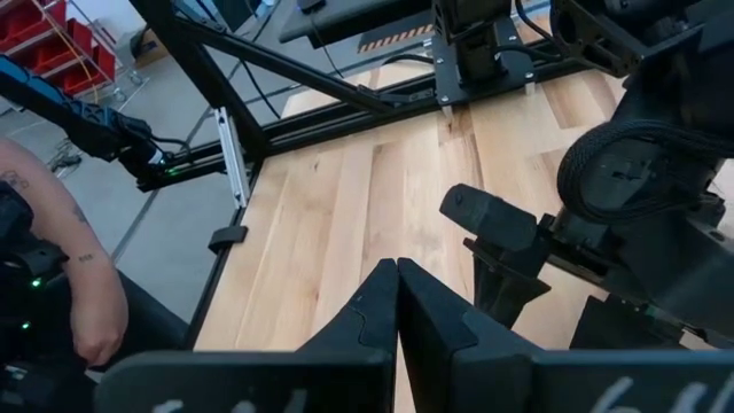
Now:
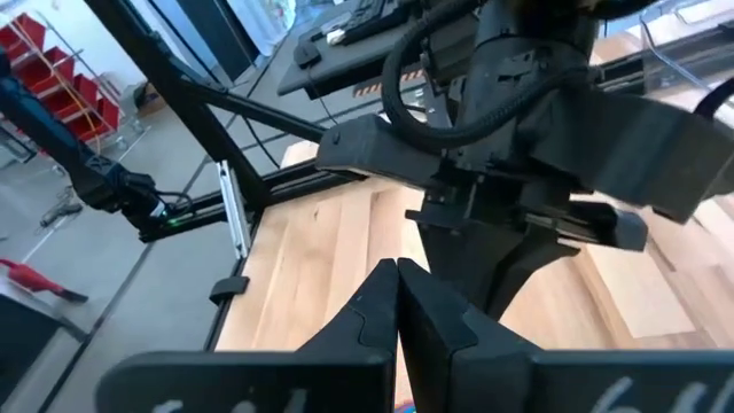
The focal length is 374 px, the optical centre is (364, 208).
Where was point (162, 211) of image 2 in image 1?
[160, 160]
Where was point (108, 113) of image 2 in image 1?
[104, 62]
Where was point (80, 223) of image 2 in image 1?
[81, 173]
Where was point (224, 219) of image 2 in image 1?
[222, 169]
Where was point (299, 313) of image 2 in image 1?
[298, 263]
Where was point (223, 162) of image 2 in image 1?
[221, 109]
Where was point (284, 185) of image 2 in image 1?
[285, 135]
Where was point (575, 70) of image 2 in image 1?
moved
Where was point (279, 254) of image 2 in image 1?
[278, 204]
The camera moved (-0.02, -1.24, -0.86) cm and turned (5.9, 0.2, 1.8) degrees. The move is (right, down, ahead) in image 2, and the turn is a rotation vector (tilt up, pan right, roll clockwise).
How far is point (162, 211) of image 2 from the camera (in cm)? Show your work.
Match in image 1: (160, 160)
Lens distortion: small
Corrected for the turn = (160, 160) rotated by (-5.9, -0.2, -1.8) degrees = (159, 205)
Disparity in y = 205 − 211 = -6 px, too small to triangulate
Depth by eye ≈ 70.5 cm
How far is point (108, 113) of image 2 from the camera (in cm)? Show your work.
Match in image 1: (104, 62)
Lens distortion: small
Corrected for the turn = (104, 62) rotated by (-5.9, -0.2, -1.8) degrees = (107, 112)
Disparity in x = 107 − 108 = -1 px, too small to triangulate
Depth by eye ≈ 418.6 cm
